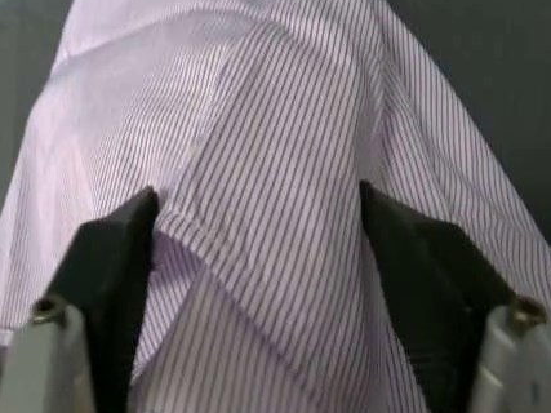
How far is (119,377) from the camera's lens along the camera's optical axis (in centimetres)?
9.5

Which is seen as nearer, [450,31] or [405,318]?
[405,318]

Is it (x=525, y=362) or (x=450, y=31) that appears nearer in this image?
(x=525, y=362)

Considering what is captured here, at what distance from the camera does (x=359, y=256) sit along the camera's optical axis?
150mm

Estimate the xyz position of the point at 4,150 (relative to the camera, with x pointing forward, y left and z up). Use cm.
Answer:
(40.5, 28.3, 4.5)

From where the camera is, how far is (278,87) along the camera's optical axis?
0.530 feet

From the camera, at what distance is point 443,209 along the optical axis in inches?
7.08

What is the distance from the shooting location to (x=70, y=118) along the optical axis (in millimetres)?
209

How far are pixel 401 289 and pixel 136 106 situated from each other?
123 millimetres

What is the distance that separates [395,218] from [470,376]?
0.125ft

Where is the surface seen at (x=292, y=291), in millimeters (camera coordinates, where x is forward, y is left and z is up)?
(134, -5, -20)

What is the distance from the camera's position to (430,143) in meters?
0.197

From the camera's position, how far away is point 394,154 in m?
0.191

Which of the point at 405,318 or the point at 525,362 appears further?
the point at 405,318

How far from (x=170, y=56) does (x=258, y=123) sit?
5.7 cm

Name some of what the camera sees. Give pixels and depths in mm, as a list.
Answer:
- shirt (249, 168): 145 mm

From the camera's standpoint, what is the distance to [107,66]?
20.9 cm

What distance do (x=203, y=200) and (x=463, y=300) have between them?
7.8cm
